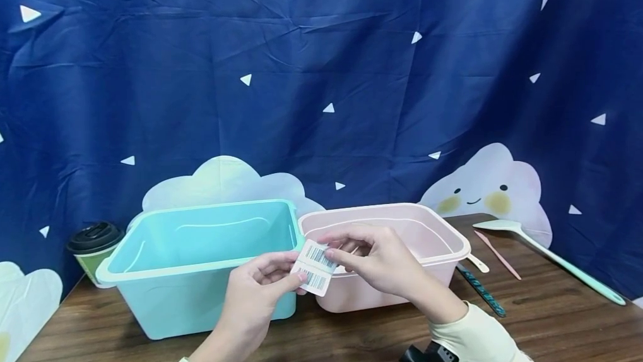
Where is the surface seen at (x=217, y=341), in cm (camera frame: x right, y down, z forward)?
(-10.3, 17.6, 29.6)

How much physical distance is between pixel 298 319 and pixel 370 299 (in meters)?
0.132

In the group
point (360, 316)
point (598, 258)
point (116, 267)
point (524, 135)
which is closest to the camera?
point (116, 267)

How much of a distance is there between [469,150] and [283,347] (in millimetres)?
593

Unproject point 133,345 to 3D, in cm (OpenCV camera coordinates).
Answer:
(-30.1, 29.3, 48.1)

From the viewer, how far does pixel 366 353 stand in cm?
44.6

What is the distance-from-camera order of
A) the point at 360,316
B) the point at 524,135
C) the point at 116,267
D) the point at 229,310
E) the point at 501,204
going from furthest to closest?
1. the point at 501,204
2. the point at 524,135
3. the point at 360,316
4. the point at 116,267
5. the point at 229,310

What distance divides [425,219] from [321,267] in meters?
0.323

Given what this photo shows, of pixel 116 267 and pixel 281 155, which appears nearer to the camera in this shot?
pixel 116 267

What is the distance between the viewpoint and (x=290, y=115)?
618 millimetres

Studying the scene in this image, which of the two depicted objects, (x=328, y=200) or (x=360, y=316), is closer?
(x=360, y=316)

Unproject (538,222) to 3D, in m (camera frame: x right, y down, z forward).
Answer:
(0.510, 0.109, 0.700)

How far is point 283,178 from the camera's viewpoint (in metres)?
0.681

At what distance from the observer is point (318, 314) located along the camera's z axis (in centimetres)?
53.4

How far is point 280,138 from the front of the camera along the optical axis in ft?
2.104

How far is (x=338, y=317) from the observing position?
52.2 cm

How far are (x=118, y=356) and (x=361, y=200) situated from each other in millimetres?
553

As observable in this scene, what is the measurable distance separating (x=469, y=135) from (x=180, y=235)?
652 millimetres

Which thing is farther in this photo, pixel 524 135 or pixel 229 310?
pixel 524 135

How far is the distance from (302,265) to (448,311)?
17.1 cm

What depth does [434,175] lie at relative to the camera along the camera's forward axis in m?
0.710

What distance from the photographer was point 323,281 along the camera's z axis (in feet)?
1.217

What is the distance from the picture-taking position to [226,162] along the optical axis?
0.626m
